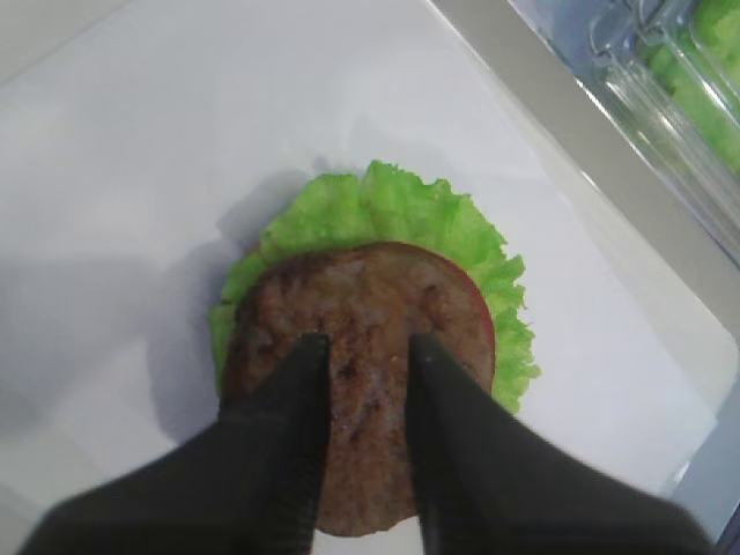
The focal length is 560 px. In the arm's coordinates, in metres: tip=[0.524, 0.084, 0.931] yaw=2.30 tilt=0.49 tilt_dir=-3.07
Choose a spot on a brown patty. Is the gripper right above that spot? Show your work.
Brown patty: at (365, 348)
Going straight down, the gripper lands at: (298, 331)
Gap right in the picture ≈ 0.011 m
Gap up in the picture ≈ 0.001 m
Picture right, in the arm's axes = (cos(yaw), sin(yaw)) = (cos(2.30), sin(2.30)) = (-0.666, 0.746)
Picture up, in the arm's axes = (-sin(yaw), cos(yaw)) = (-0.746, -0.666)
Move = gap right · picture right + gap up · picture up = 0.011 · (-0.666, 0.746) + 0.001 · (-0.746, -0.666) = (-0.008, 0.008) m
New position = tip + move = (0.524, 0.084) + (-0.008, 0.008) = (0.516, 0.092) m
Distance to move = √((-0.008)² + 0.008²) = 0.011 m
Lined up (within 0.02 m)? 0.011 < 0.02, so yes
